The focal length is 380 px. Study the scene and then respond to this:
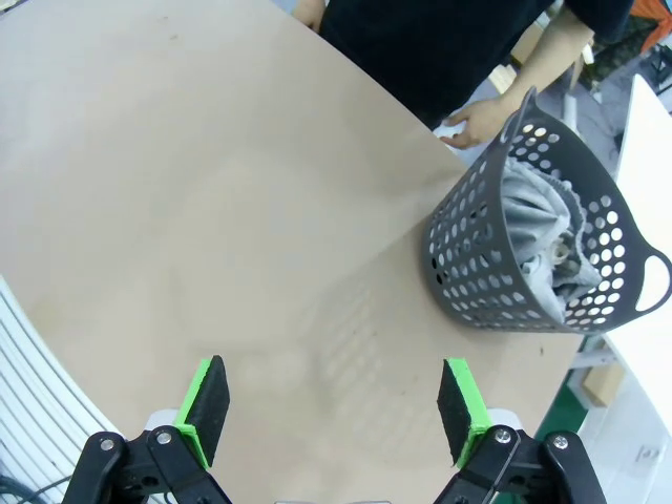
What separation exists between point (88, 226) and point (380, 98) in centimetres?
45.4

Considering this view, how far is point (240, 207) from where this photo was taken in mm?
448

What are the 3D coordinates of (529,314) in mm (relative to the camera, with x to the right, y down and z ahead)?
(185, 50, 331)

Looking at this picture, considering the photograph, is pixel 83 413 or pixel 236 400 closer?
pixel 236 400

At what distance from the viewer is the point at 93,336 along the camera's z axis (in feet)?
1.189

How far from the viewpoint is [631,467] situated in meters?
1.019

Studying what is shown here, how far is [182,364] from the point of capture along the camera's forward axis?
15.15 inches

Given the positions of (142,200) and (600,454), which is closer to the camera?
(142,200)

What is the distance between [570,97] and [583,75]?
1.735 feet

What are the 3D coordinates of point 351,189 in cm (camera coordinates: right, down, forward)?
(1.9, -9.5, 49.6)

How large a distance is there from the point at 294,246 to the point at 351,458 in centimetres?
26.4

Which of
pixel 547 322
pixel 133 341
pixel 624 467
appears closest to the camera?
pixel 547 322

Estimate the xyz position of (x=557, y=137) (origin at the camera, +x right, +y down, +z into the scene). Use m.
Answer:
(0.272, -0.154, 0.397)

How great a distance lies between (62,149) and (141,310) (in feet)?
0.822

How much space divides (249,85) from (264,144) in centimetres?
10.4

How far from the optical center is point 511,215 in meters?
0.369

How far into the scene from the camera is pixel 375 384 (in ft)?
1.443

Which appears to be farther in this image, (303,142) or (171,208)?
(303,142)

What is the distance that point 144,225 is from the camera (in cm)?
40.9

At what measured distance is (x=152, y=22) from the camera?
0.481m

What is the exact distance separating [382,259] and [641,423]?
1.543 m

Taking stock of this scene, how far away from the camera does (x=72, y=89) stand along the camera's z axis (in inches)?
16.49

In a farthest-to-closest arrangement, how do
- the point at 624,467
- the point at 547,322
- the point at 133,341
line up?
the point at 624,467 → the point at 133,341 → the point at 547,322
